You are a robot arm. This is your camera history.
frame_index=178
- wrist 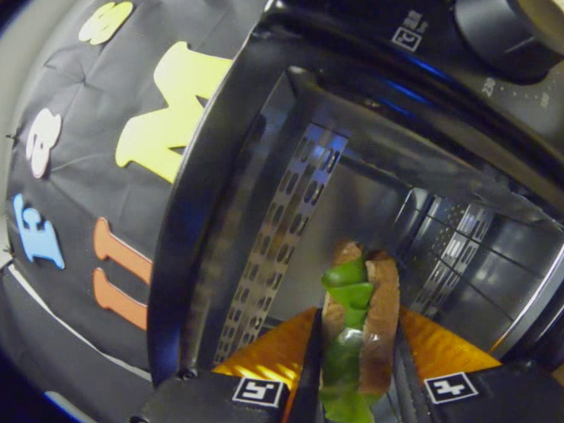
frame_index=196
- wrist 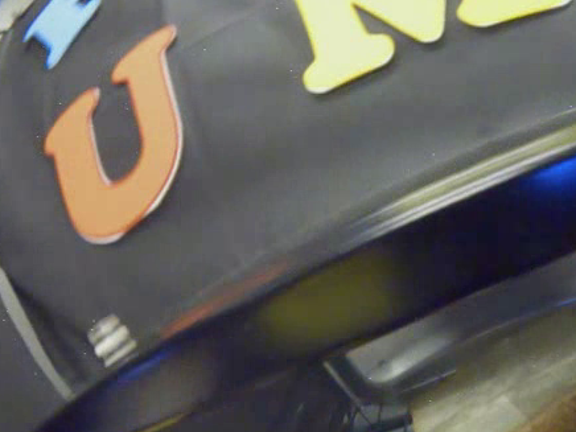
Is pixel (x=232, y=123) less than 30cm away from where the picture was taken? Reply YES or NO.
NO
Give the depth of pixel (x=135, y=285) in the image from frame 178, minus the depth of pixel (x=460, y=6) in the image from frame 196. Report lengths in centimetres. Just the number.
13.1
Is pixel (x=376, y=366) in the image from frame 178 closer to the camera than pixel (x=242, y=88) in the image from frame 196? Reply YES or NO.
YES
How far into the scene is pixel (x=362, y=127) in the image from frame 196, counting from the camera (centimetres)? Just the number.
49.5
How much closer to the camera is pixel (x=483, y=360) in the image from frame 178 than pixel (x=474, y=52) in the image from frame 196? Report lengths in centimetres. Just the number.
38.4
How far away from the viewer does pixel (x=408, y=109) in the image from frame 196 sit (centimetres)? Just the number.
47.7
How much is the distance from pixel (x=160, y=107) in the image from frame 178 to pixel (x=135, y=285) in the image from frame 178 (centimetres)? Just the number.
47.5
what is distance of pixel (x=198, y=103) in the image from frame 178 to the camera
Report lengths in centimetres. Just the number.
52.6
